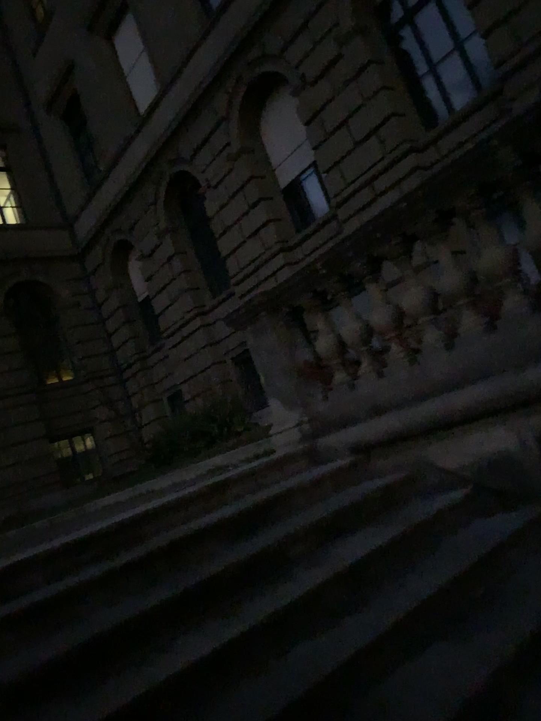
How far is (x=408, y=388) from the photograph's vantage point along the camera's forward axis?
11.3 feet

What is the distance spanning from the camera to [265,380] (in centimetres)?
425

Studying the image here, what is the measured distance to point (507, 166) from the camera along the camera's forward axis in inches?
110

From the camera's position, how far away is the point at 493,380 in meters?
2.89

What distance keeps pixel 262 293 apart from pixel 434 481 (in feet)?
5.63

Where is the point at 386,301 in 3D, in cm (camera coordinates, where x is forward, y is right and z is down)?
(354, 69, -30)

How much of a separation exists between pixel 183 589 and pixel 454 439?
62.3 inches

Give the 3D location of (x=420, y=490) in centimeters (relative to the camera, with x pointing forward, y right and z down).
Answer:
(309, 78, 71)

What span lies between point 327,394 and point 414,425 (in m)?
0.88

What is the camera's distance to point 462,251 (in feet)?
10.2

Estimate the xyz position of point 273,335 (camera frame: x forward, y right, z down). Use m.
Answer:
(4.20, 0.03, -0.12)

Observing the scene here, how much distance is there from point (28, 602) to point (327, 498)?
1.47m

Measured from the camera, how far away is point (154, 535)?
2809 millimetres

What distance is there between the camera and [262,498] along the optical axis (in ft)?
10.2

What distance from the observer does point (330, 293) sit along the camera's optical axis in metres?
3.85

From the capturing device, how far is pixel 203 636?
2002 mm
